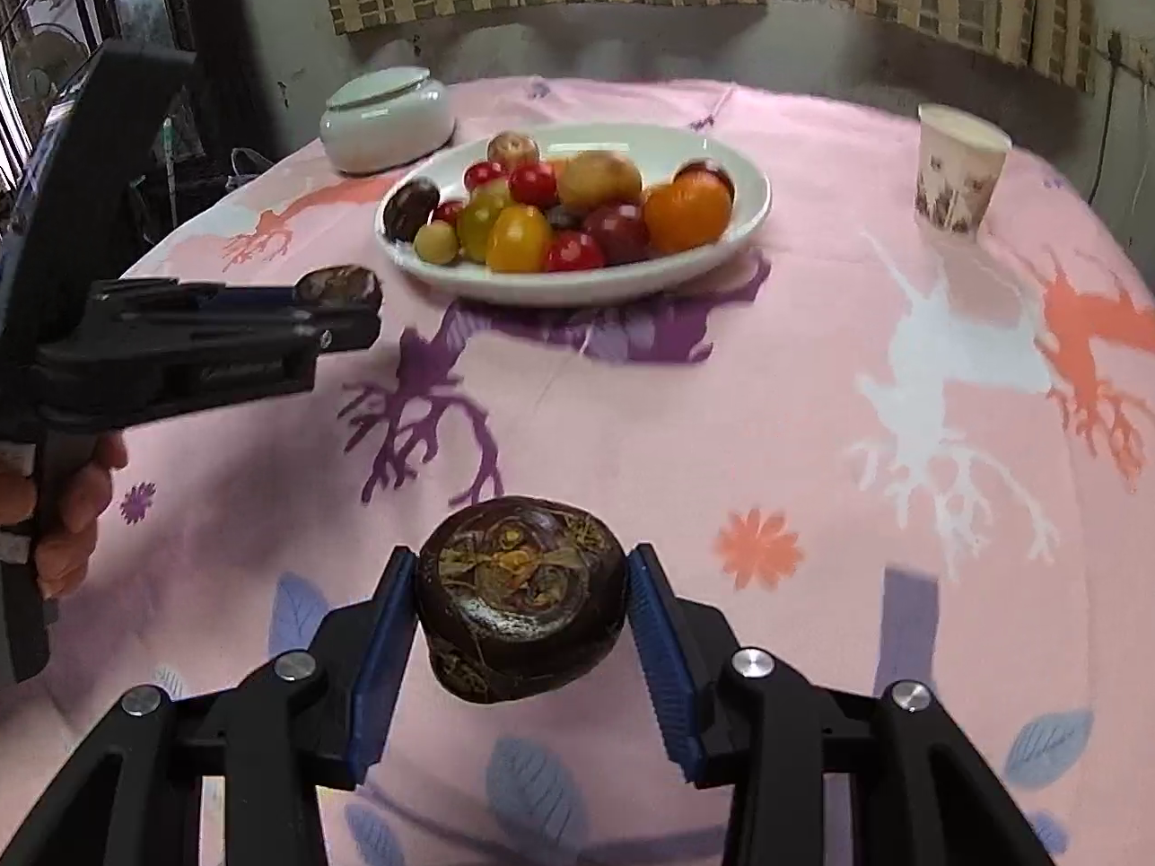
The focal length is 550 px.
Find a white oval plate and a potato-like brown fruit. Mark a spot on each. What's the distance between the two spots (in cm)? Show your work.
White oval plate: at (660, 147), depth ≈ 38.1 cm
Potato-like brown fruit: at (516, 581), depth ≈ 10.7 cm
Difference across the image ≈ 26.5 cm
Depth difference = 38.1 − 10.7 = 27.4 cm
Straight-line distance = √(difference across the image² + depth difference²) = √(26.5² + 27.4²) = 38.1 cm
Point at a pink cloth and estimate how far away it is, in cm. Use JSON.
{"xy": [955, 467], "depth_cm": 17.8}
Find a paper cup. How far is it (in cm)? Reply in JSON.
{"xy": [965, 152], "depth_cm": 23.4}
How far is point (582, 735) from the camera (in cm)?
14.7
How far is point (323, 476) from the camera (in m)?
0.234
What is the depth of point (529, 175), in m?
0.298
